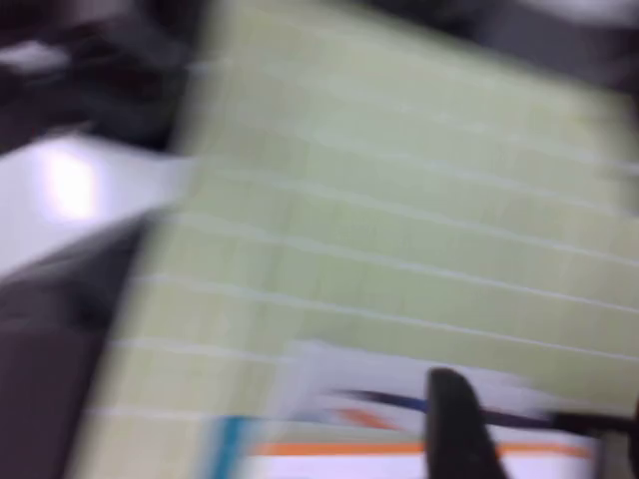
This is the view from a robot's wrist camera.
Question: Is pixel (468, 429) farther from the camera than pixel (72, 170)? (Y/N)
Answer: N

Question: What depth would a depth sensor at the camera report for pixel (459, 430)? Roughly is fine.
Answer: 9 cm

Question: closest to cam between pixel (100, 174) and pixel (450, 454)?
Answer: Pixel (450, 454)

Question: Could you tell me how far apart pixel (72, 170) and pixel (468, 429) really are? Roughly is fine.
Answer: 48 cm

Question: What's the spatial distance between pixel (100, 174) and pixel (450, 454)? Roughly is fine.
Answer: 48 cm

Question: Report the depth value at pixel (87, 170). Roughly is fine.
Answer: 51 cm

